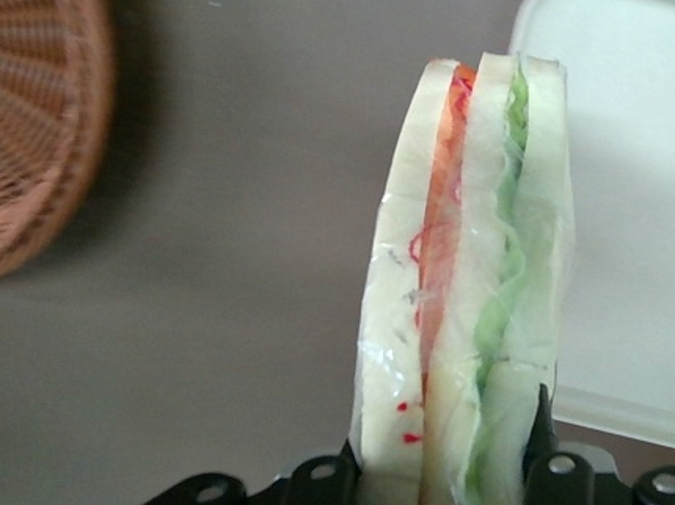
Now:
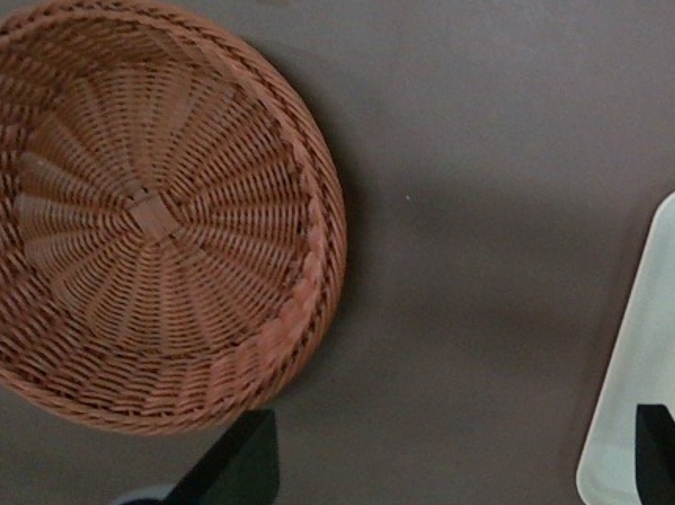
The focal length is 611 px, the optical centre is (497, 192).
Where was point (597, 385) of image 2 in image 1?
hidden
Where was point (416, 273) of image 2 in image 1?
[233, 103]
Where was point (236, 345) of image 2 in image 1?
[16, 194]
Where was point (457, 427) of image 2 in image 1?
[300, 295]
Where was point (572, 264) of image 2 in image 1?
hidden
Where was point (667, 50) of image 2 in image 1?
out of view
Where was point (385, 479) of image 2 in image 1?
[222, 357]
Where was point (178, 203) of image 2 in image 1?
out of view
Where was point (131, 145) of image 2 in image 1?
out of view
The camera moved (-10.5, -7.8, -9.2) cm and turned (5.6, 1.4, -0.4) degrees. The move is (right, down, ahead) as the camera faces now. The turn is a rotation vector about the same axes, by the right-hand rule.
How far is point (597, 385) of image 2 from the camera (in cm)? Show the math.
Match in image 1: hidden, so can't triangulate
Estimated depth ≈ 45.9 cm
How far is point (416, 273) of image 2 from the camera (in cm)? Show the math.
Match in image 1: (233, 103)
Lens distortion: small
Corrected for the turn = (233, 103) rotated by (-5.6, -1.4, 0.4) degrees = (218, 161)
Disparity in x = 218 - 416 = -198 px
Pixels from centre = 218 - 497 = -279 px
Depth = (focal length · move right - pixels from centre · move ahead) / disparity = (611 · (-10.5) - (-279) · (-9.2)) / (-198) = (-6415.5 - 2566.8) / (-198) = -8982.3 / (-198) = 45.4 cm
